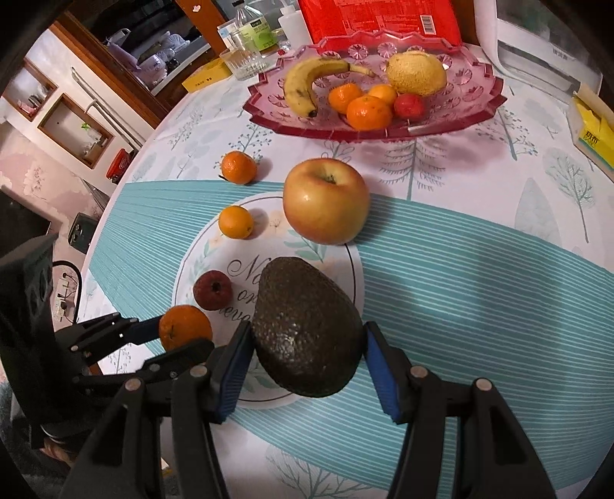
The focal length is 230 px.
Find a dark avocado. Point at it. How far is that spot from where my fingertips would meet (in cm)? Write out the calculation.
Where the fingertips would meet: pixel (309, 328), depth ~ 12.9 cm
Dark avocado: pixel (310, 338), depth ~ 9.3 cm
Forward = object depth - fingertip depth = 9.3 - 12.9 = -3.6 cm
Right of the fingertips ~ 0.0 cm
Down from the fingertips ~ -0.6 cm
Total distance = sqrt(forward**2 + right**2 + down**2) = sqrt((-3.6)**2 + 0.0**2 + (-0.6)**2) = 3.6 cm
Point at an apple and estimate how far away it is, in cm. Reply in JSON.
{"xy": [327, 200], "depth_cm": 13.9}
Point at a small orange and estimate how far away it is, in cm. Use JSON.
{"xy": [237, 167], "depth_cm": 22.0}
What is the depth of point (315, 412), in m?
0.151
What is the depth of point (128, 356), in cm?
23.7
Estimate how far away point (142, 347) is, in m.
0.231
